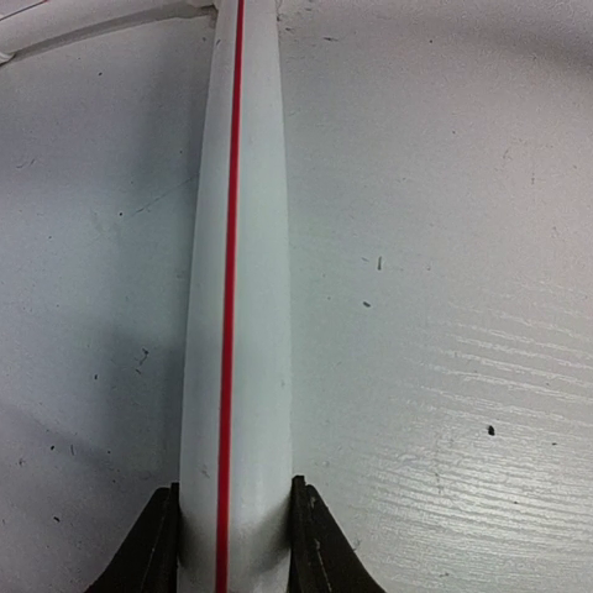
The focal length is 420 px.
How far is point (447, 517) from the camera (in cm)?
8.6
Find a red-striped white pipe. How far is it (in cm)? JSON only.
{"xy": [237, 472], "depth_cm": 8.4}
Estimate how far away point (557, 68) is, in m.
0.136
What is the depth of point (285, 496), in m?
0.086
